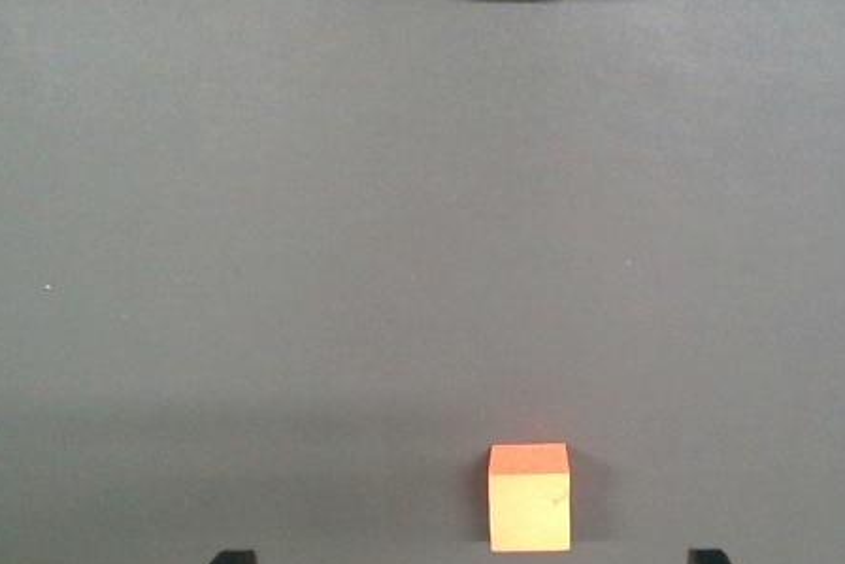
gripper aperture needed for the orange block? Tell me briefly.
Around 59 mm, I'd say.
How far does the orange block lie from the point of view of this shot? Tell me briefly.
542 mm.
